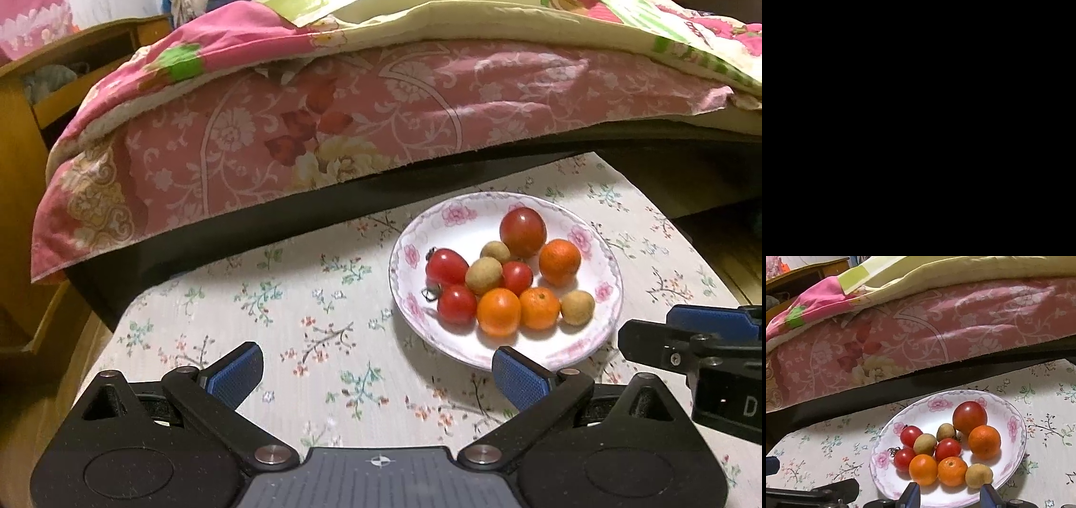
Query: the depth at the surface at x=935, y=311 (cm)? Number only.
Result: 34.9
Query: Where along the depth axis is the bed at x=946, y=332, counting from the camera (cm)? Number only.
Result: 35.4
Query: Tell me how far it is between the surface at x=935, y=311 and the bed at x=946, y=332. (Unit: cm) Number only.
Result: 3.4
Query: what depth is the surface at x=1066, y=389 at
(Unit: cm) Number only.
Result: 32.4
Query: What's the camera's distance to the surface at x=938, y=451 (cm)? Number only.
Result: 27.0
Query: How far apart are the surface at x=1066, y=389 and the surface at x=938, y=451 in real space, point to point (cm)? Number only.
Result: 21.3
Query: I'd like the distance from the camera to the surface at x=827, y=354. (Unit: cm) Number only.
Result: 40.3
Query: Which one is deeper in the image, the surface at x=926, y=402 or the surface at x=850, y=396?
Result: surface at x=850, y=396
